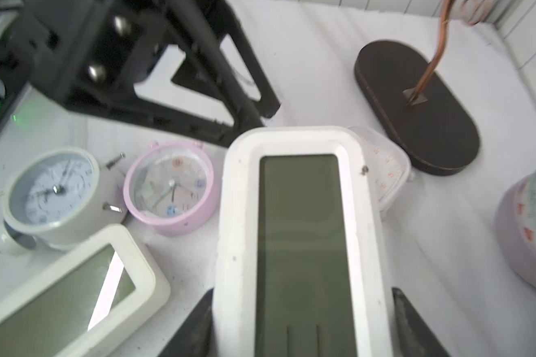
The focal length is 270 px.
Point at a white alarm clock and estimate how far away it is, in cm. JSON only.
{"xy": [64, 194], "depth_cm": 23.6}
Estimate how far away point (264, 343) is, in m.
0.07
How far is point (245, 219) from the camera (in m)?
0.09
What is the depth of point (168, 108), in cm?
12.5
